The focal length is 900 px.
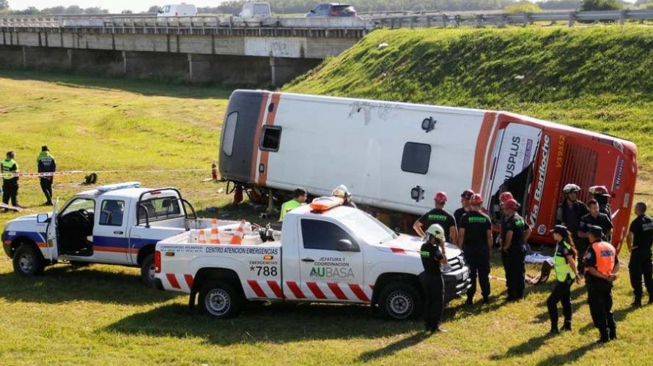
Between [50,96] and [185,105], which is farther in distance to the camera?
[50,96]

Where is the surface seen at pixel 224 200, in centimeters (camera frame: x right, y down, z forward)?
(-265, 45, 2341)

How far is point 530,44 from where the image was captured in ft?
115

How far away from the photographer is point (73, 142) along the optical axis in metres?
35.5

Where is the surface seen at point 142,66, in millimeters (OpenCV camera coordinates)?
(-14279, -9073, 69947)

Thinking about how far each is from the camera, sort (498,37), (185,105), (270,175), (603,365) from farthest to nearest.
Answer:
(185,105) > (498,37) > (270,175) > (603,365)

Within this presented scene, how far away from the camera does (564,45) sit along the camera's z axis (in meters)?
33.5

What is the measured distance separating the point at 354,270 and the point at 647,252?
13.9 ft

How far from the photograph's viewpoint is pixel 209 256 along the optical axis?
12758mm

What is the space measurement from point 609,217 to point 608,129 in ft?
42.5

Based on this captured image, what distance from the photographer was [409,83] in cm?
3697

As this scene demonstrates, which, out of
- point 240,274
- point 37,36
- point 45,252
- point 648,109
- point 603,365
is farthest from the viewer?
point 37,36

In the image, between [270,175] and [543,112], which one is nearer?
[270,175]

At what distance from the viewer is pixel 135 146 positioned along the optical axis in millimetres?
34160

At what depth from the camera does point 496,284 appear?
1440 cm

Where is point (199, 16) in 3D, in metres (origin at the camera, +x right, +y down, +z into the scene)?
(-9.30, -12.22, 66.07)

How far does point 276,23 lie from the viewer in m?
55.4

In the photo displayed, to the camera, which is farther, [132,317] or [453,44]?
[453,44]

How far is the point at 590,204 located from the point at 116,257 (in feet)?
25.2

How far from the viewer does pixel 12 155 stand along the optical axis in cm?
2249

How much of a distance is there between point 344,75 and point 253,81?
52.2 ft

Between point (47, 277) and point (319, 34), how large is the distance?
36.4 meters

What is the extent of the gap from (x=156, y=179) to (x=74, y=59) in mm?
55395
